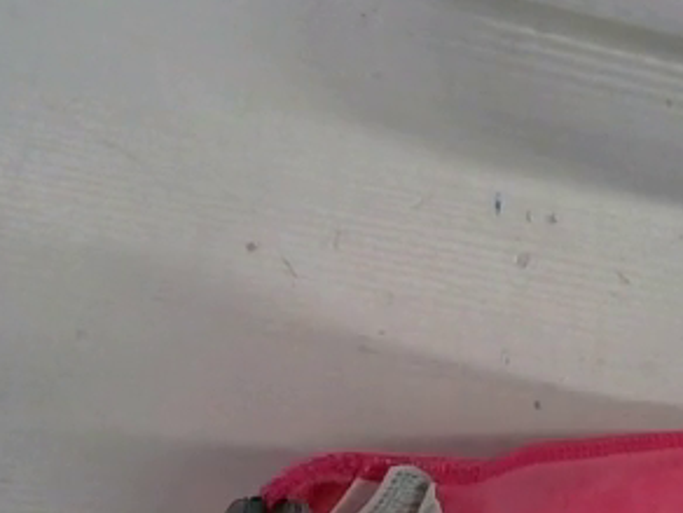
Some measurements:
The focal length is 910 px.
the point at x=401, y=298 depth estimate: 0.279 m.
range to the point at x=160, y=401: 0.263 m.
distance from camera to the point at x=628, y=36: 0.301 m.
depth to the point at x=90, y=340: 0.261 m.
the point at x=113, y=193 camera range: 0.266 m.
depth to the point at x=461, y=319: 0.282 m.
